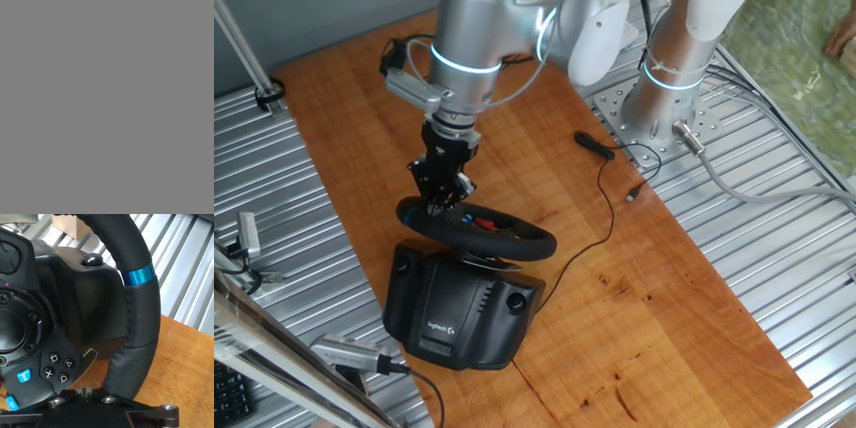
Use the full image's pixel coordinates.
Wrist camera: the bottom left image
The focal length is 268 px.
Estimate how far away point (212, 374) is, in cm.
38.6
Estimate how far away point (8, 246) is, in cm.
20.9
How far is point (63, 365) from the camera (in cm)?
23.8
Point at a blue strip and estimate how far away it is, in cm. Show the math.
Position in the image: (140, 275)
Endpoints: (124, 281), (153, 271)
Apparent size = sqrt((153 - 124)^2 + (281 - 271)^2) = 31 px
Real size: about 2.2 cm
Distance = focal length * real size / apparent size = 268 * 2.2 / 31 = 19.0 cm
